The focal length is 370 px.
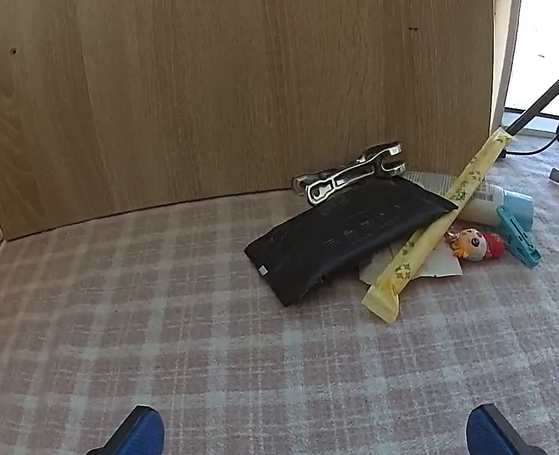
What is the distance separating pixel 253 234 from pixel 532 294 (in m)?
0.22

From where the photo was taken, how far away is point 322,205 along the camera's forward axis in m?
0.29

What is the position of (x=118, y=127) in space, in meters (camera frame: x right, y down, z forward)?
(-0.150, -0.098, 0.314)

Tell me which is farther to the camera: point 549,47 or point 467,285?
point 549,47

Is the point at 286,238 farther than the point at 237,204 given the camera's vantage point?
No

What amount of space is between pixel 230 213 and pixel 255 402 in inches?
7.05

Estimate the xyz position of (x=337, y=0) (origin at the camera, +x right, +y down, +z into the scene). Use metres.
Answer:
(0.042, -0.196, 0.267)

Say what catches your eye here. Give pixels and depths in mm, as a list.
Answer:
- blue-capped bottle (510, 201): 262 mm
- teal clip (519, 238): 243 mm
- pink plaid cloth (262, 361): 205 mm
- black pouch (349, 241): 242 mm
- long yellow packet (437, 228): 243 mm
- upright wooden board (226, 44): 285 mm

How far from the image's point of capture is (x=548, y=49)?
38.5 centimetres

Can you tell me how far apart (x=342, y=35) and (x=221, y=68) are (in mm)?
104

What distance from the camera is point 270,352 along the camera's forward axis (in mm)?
209

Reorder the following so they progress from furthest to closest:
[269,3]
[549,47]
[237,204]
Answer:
[549,47]
[237,204]
[269,3]

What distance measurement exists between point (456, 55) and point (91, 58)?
325mm

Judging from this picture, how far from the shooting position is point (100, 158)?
1.070 feet

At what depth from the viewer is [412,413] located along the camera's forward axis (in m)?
0.17

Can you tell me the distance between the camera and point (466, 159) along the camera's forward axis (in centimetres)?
32.6

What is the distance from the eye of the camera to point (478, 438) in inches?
3.26

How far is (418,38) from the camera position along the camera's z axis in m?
0.28
